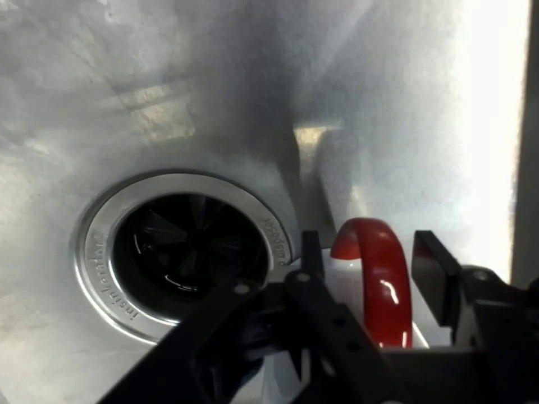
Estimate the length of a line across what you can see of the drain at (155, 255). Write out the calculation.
True size ≈ 11.3 cm
Edge pixels: (85, 293), (258, 200)
Size in the image = √((258 − 85)² + (293 − 200)²) = 196 px
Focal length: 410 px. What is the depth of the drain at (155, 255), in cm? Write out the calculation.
Distance = focal length × true size ÷ size in the image = 410 × 11.3 ÷ 196 = 23.6 cm
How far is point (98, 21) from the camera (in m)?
0.170
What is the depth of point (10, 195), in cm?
20.0
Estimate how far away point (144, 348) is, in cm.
25.3
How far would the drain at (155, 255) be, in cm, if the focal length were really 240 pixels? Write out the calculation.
Distance = focal length × true size ÷ size in the image = 240 × 11.3 ÷ 196 = 13.8 cm
